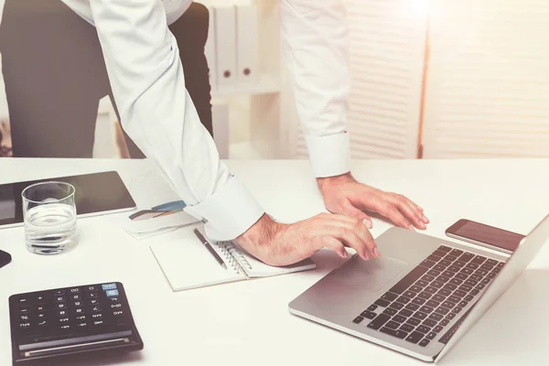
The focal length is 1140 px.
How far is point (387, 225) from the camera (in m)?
1.90
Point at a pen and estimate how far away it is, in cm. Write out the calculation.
Pixel: (209, 247)
Edge pixels: (193, 229), (226, 268)
Apparent size = √((226 - 193)² + (268 - 229)²) = 51 px
Real size ≈ 8.3 cm
Depth = focal length × real size / apparent size = 1140 × 8.3 / 51 = 185.5 cm
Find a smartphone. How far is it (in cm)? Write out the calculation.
Pixel: (485, 235)
Edge pixels: (447, 228), (519, 243)
Apparent size = √((519 - 447)² + (243 - 228)²) = 74 px
Real size ≈ 11.8 cm
Depth = focal length × real size / apparent size = 1140 × 11.8 / 74 = 181.8 cm
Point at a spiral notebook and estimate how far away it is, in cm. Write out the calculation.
Pixel: (209, 271)
Edge pixels: (157, 262), (315, 267)
Apparent size = √((315 - 157)² + (267 - 262)²) = 158 px
Real size ≈ 24.0 cm
Depth = focal length × real size / apparent size = 1140 × 24.0 / 158 = 173.2 cm
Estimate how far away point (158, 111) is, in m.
1.74
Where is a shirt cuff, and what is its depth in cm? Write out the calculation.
Pixel: (227, 211)
Edge pixels: (197, 218), (257, 202)
Apparent size = √((257 - 197)² + (218 - 202)²) = 62 px
Real size ≈ 9.7 cm
Depth = focal length × real size / apparent size = 1140 × 9.7 / 62 = 178.4 cm
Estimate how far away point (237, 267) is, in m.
1.74
